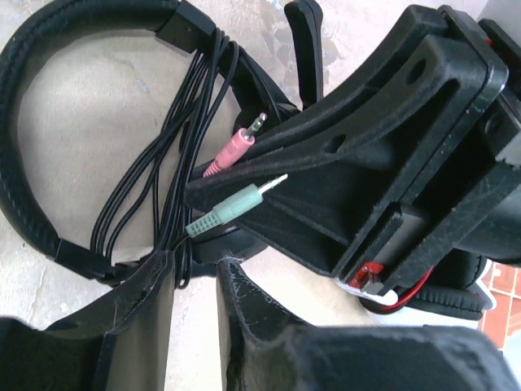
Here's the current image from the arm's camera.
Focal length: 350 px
<question>If the two objects were slid sideways until they lined up along the camera's line of sight, which would be blocked from view, the round padded earcup located at (448, 301) or the pink moulded audio plug located at (240, 142)?</question>
<answer>The round padded earcup</answer>
<question>Suppose the round padded earcup located at (448, 301) and the pink moulded audio plug located at (240, 142) traded spots. Would the round padded earcup located at (448, 301) then be farther from the camera than the pink moulded audio plug located at (240, 142)?</question>
<answer>No</answer>
<question>To slide the round padded earcup located at (448, 301) toward the centre of the photo, which side of it should I push, left or right?</question>
<answer>Right</answer>
<question>Putting the round padded earcup located at (448, 301) and the pink moulded audio plug located at (240, 142) in a lunchbox without changing their sideways order in the image, on which side does the round padded earcup located at (448, 301) end up: left or right?</question>
<answer>Right</answer>
<question>If a horizontal line swept down the image from its top edge, which would it touch first, the pink moulded audio plug located at (240, 142) or the round padded earcup located at (448, 301)?</question>
<answer>The pink moulded audio plug</answer>
